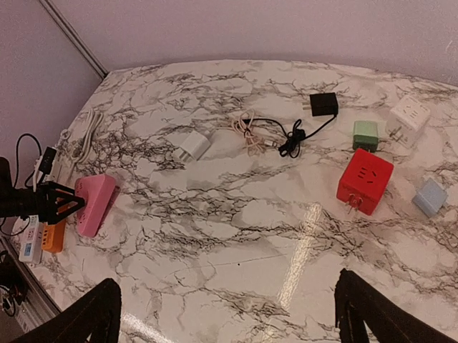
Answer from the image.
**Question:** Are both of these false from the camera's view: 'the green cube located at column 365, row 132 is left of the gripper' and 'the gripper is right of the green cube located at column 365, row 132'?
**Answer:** yes

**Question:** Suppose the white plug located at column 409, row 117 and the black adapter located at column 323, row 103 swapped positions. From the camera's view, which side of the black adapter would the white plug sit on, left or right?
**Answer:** left

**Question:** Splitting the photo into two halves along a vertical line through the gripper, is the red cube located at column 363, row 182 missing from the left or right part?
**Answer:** left

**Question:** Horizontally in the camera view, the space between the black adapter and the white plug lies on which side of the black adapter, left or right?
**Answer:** right

